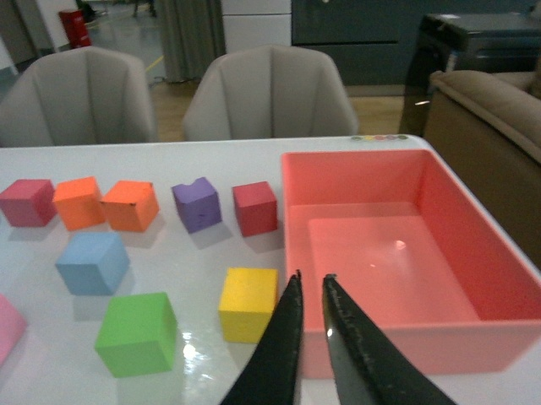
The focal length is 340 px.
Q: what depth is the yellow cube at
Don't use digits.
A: Thirty-six centimetres.
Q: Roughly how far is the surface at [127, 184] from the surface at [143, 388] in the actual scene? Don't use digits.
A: Thirty-three centimetres.
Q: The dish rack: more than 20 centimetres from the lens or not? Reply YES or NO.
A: Dish rack not found.
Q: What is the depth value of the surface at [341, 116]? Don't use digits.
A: Ninety-four centimetres.
